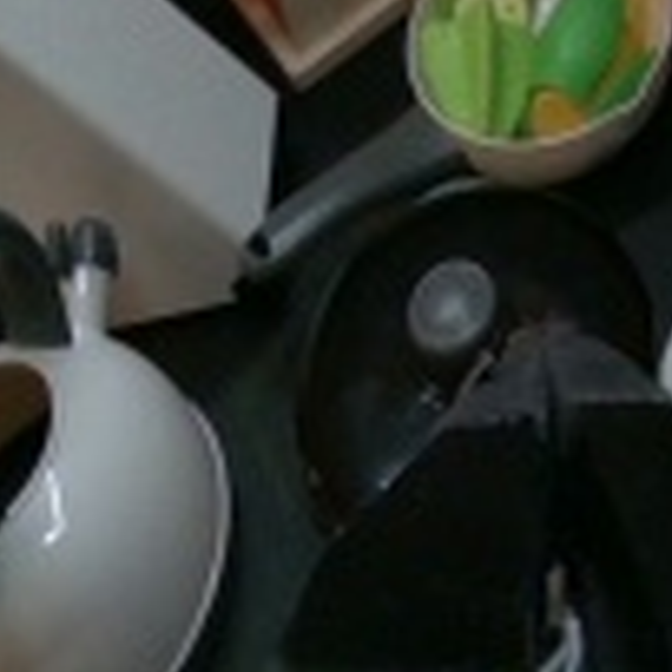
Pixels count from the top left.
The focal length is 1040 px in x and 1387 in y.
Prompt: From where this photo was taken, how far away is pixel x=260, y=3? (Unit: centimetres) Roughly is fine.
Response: 51 centimetres.

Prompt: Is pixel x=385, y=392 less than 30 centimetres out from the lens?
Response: No.

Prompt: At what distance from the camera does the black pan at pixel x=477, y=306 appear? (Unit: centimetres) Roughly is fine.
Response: 34 centimetres.

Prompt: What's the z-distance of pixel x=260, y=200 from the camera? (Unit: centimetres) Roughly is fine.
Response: 44 centimetres.

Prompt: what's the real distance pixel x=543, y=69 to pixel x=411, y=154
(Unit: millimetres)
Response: 60 millimetres.

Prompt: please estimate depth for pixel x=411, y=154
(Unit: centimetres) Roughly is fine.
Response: 42 centimetres.

